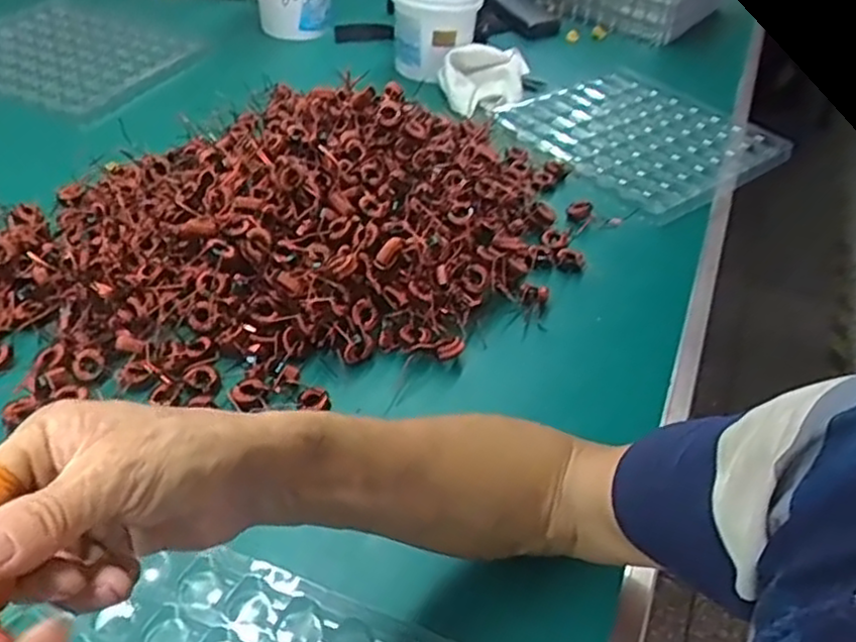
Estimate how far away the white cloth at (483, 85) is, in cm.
101.2
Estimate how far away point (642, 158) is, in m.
0.97
